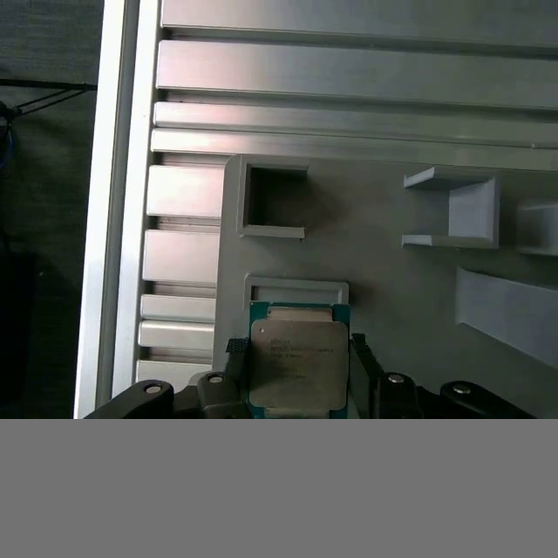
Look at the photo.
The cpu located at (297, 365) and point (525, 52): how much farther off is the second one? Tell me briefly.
Looks like 7.1 cm.
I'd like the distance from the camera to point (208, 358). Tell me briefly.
About 21.0 cm.
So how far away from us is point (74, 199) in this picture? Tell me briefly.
About 107.6 cm.
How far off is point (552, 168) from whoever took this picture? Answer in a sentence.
The depth is 21.2 cm.
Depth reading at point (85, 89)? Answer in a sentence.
It's 98.2 cm away.
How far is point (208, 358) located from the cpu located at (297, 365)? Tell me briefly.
Estimated: 8.4 cm.
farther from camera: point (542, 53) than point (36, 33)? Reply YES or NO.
NO.
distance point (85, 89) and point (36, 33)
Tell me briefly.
Looks like 35.7 cm.
